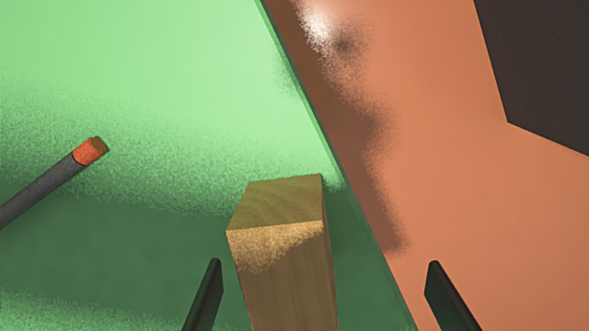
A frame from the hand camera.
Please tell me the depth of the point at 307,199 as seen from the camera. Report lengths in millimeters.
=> The depth is 135 mm.
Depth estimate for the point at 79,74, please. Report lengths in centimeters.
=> About 15.1 cm.
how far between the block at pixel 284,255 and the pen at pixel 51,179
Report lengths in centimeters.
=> Best guess: 12.4 cm.
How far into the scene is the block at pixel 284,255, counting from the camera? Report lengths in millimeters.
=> Roughly 123 mm.
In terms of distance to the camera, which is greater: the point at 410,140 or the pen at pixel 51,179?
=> The point at 410,140, by depth.
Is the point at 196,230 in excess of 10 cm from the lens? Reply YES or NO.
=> YES
